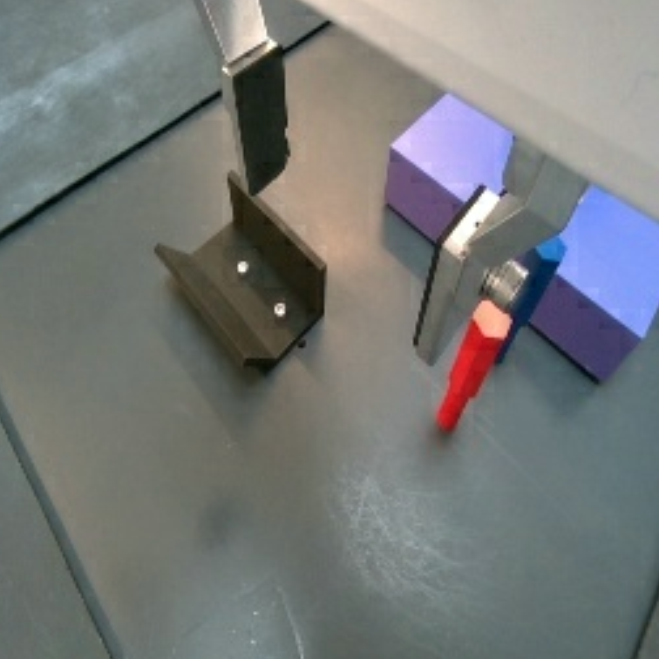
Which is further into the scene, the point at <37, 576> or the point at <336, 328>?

The point at <336, 328>

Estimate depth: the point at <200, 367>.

333 millimeters

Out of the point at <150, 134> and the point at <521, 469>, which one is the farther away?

The point at <150, 134>

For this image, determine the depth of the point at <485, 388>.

333 millimeters

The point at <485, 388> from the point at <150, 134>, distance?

405 millimeters

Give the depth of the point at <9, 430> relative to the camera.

304 millimeters

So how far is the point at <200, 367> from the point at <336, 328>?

116 millimeters

